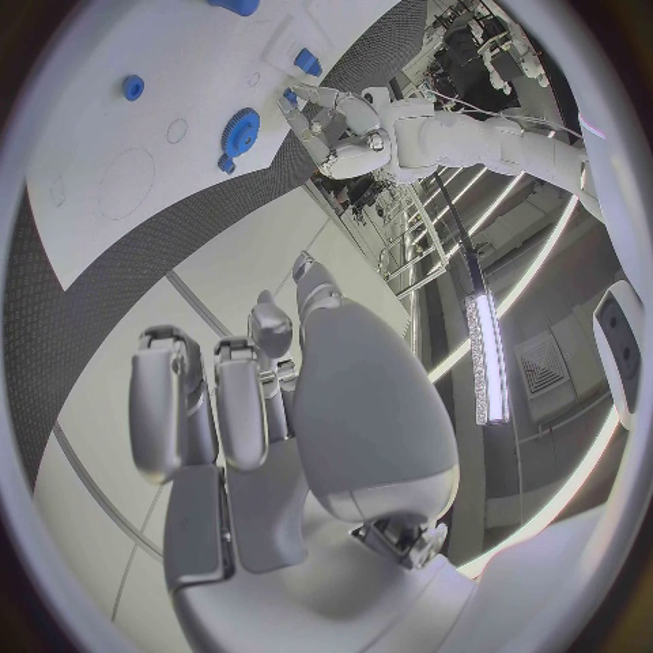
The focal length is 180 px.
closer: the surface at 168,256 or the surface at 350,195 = surface at 168,256
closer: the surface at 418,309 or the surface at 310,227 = surface at 310,227
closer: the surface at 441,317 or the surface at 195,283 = surface at 195,283
